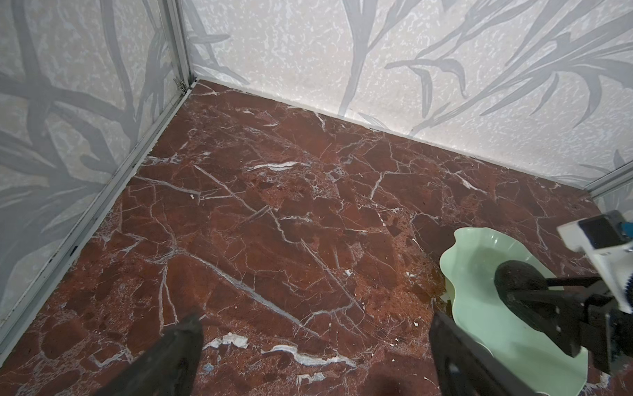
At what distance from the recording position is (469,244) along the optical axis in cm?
41.0

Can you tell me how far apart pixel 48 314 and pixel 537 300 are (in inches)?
23.23

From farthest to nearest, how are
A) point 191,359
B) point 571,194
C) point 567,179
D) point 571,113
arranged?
point 567,179 > point 571,194 > point 571,113 > point 191,359

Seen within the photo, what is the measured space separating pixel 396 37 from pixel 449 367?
546 millimetres

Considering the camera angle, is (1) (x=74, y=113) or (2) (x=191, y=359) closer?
(2) (x=191, y=359)

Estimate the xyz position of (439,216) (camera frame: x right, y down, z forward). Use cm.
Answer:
(25.8, 3.6, 49.3)

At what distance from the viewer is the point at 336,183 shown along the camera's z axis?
18.55 inches

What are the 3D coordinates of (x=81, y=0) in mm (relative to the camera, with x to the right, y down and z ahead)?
(-310, -243, 301)

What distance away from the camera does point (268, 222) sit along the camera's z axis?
392 millimetres

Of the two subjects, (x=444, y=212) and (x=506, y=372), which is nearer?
(x=506, y=372)

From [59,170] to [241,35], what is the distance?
0.389m

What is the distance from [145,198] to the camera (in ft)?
1.187

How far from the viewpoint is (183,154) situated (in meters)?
0.421

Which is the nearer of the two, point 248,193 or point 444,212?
point 248,193

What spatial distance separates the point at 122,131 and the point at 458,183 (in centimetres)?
71.5

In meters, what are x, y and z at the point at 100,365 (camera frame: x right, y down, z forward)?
(-0.236, 0.171, 0.257)

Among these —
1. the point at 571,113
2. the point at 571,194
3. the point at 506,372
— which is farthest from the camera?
the point at 571,194

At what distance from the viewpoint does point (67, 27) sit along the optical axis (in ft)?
0.958

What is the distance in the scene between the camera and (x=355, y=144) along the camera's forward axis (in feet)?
1.796

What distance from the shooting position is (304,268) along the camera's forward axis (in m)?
0.366

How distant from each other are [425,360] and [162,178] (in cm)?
48.4

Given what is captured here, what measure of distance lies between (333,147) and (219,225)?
285 millimetres

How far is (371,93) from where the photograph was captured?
569 millimetres
